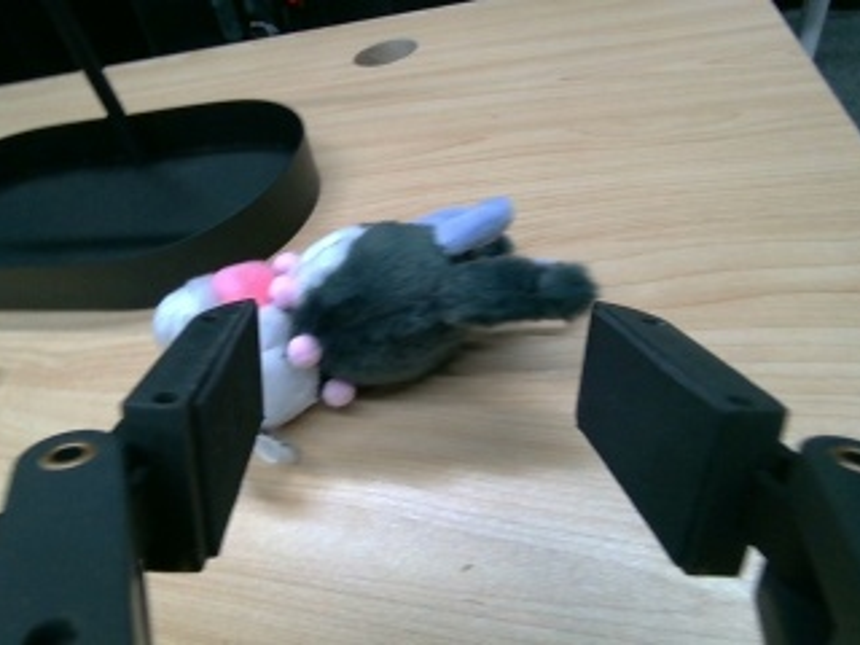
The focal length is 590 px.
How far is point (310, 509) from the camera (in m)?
0.178
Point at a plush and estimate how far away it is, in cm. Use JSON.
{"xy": [374, 302], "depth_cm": 17.7}
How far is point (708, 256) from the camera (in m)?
0.214
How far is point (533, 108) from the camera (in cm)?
32.6
